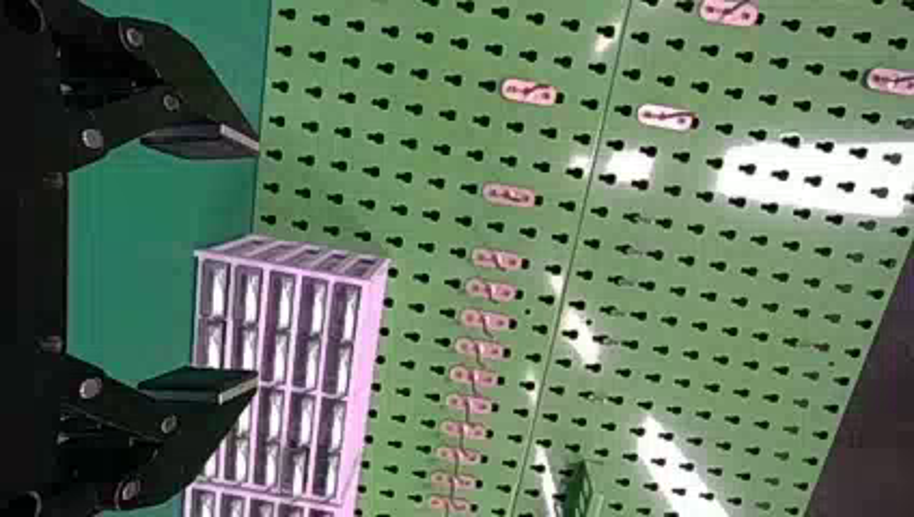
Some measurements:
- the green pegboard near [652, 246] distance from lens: 708 millimeters
